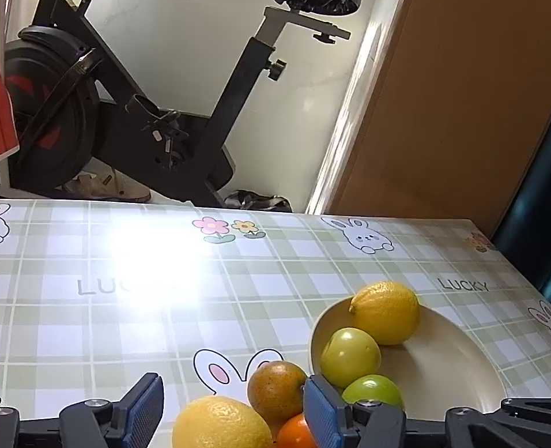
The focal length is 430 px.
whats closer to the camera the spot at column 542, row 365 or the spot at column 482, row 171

the spot at column 542, row 365

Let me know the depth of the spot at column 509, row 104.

62.1 cm

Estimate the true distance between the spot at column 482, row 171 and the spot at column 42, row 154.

108.9 cm

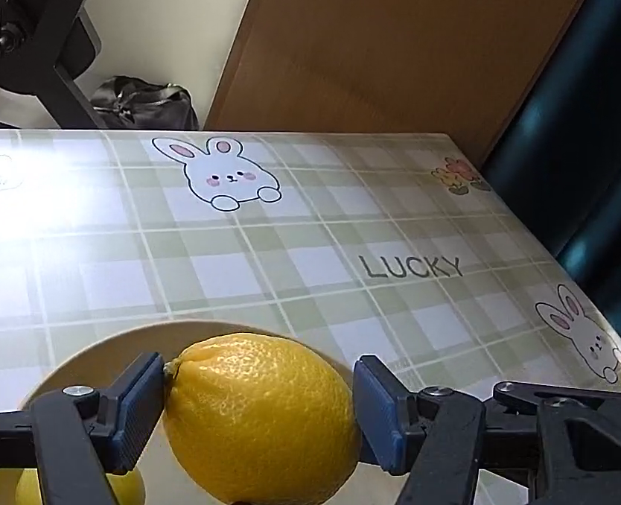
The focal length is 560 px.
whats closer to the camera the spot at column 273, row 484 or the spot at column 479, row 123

the spot at column 273, row 484

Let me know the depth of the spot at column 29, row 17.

79.3 cm

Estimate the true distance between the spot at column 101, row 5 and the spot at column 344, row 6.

75.5 cm

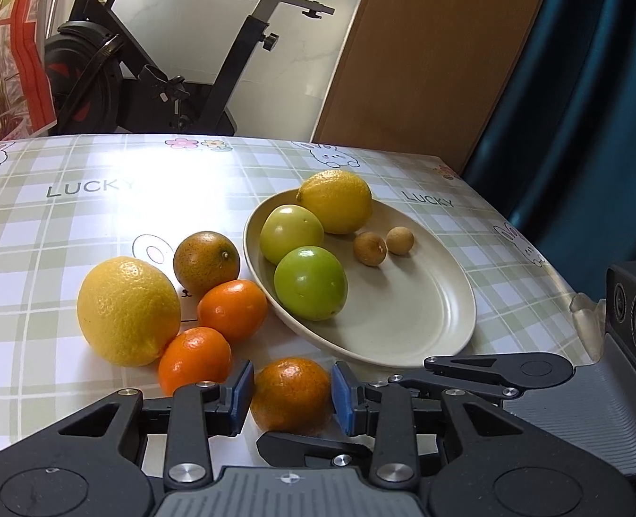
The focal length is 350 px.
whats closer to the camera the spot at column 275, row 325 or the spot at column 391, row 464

the spot at column 391, row 464

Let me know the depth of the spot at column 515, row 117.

55.6 cm

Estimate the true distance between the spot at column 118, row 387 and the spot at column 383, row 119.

62.8 cm

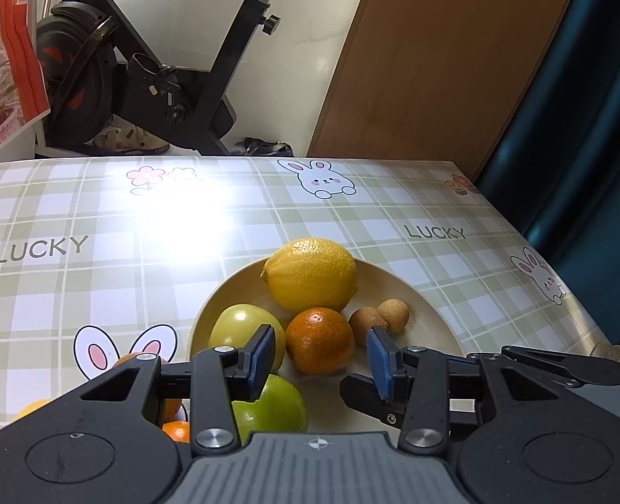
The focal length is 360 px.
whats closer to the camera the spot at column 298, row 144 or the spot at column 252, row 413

the spot at column 252, row 413

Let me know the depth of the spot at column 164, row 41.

99.8 cm

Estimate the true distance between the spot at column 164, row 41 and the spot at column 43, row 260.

110.7 cm

